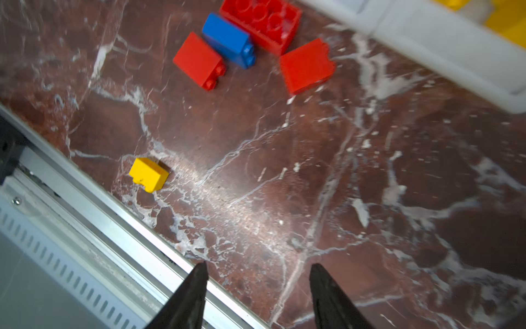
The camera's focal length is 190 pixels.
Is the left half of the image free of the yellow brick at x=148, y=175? no
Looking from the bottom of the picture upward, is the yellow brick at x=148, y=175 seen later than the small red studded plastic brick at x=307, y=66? no
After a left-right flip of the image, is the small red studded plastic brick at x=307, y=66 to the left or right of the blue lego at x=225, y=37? left
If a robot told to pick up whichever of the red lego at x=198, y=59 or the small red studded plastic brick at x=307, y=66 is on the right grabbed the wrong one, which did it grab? the red lego
